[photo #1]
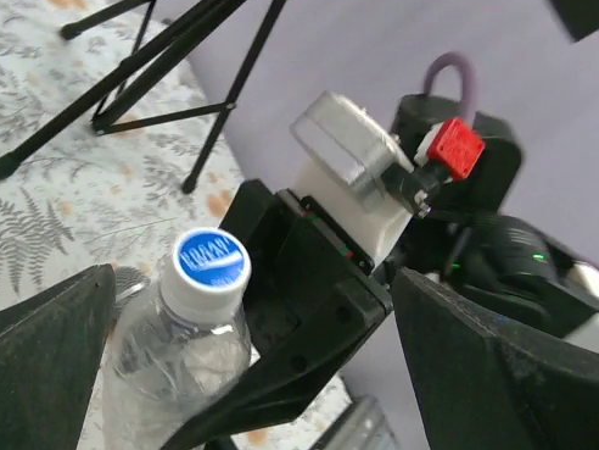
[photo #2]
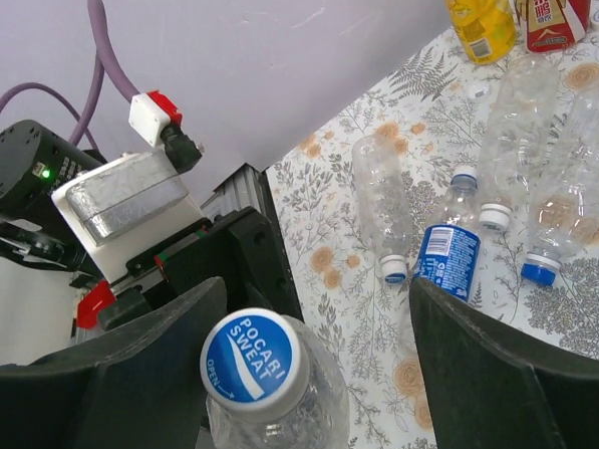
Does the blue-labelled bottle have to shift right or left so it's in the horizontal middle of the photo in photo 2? left
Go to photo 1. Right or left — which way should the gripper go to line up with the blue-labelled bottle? left
